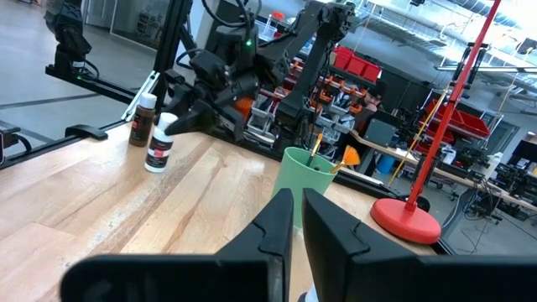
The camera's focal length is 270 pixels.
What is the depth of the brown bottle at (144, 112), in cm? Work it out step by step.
Physical size ≈ 10.1 cm
Endpoints: (136, 146), (150, 94)
Size in the image = √((150 - 136)² + (146 - 94)²) = 54 px
Depth = focal length · physical size / size in the image = 270 · 10.1 / 54 = 50.5 cm
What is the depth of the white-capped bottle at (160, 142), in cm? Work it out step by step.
Physical size ≈ 10.1 cm
Endpoints: (152, 172), (170, 113)
Size in the image = √((170 - 152)² + (172 - 113)²) = 62 px
Depth = focal length · physical size / size in the image = 270 · 10.1 / 62 = 44.0 cm
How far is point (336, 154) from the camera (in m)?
2.37
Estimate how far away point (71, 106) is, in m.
2.64
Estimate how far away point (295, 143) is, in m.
0.73
